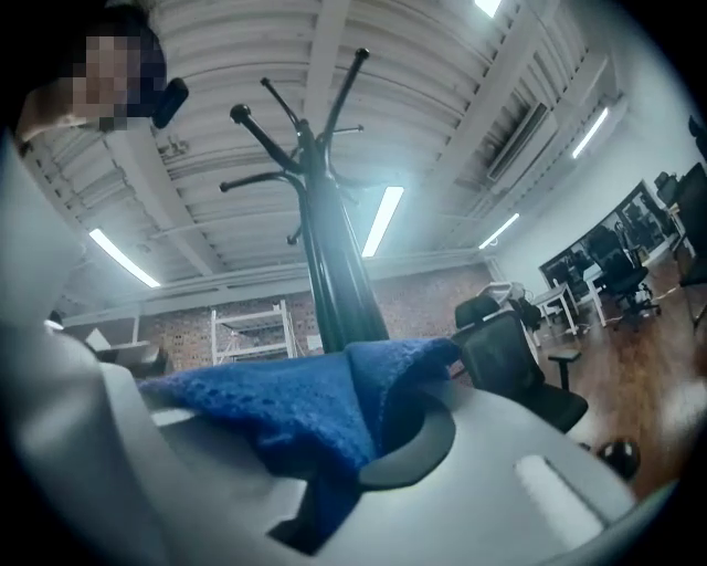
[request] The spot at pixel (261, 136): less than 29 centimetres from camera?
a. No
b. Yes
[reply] b.
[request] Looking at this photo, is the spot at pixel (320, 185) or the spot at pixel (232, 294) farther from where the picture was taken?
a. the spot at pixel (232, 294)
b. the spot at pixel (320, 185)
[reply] a.
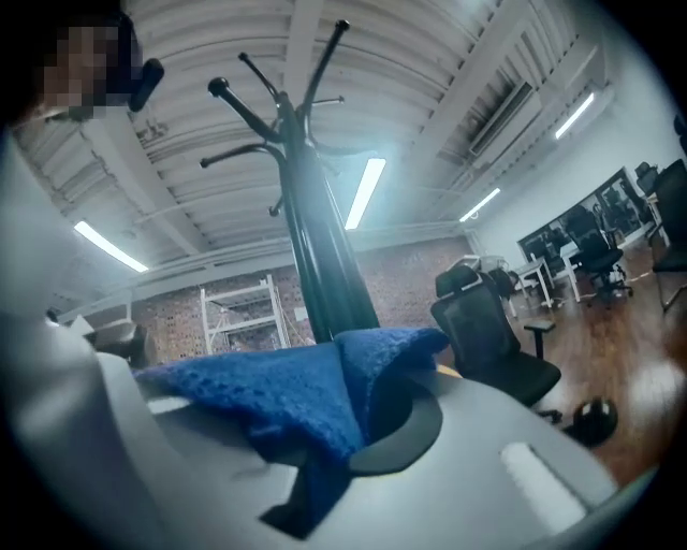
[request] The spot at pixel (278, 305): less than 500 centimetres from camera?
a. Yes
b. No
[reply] a.
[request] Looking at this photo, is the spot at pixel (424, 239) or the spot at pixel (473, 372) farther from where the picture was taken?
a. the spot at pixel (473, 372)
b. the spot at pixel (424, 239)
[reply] b.
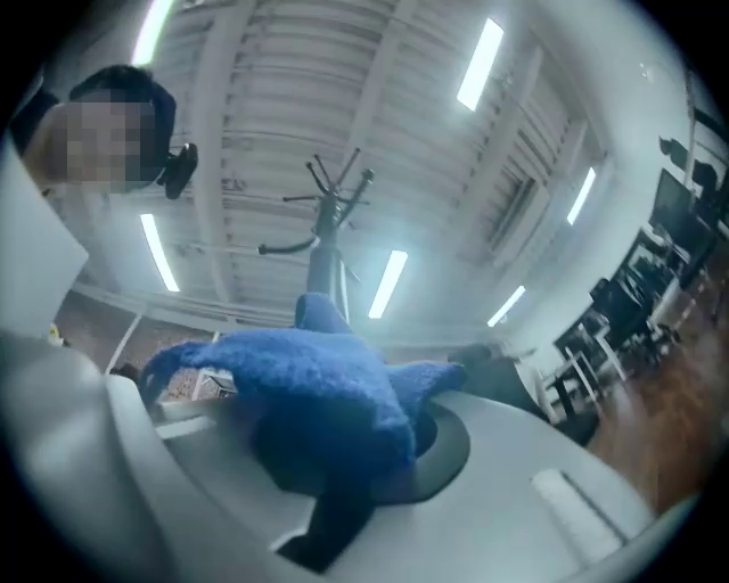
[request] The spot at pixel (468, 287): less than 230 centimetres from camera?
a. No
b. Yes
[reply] a.
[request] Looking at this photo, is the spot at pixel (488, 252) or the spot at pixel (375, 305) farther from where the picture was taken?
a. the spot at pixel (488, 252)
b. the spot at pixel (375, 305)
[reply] a.
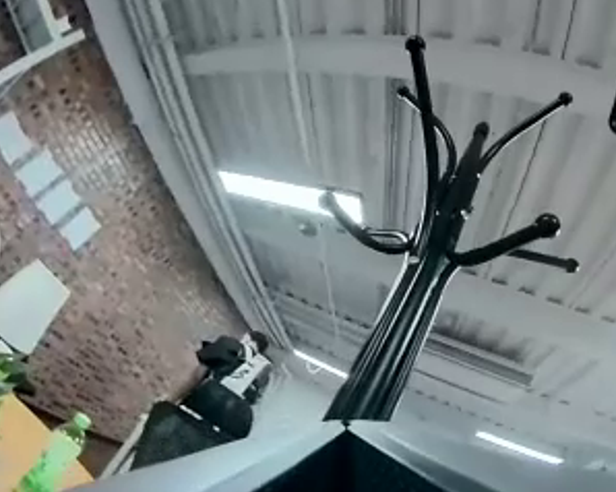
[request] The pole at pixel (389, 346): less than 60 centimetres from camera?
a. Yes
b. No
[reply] a.
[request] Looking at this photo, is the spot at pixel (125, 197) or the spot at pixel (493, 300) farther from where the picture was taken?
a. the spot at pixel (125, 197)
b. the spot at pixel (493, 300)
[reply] a.
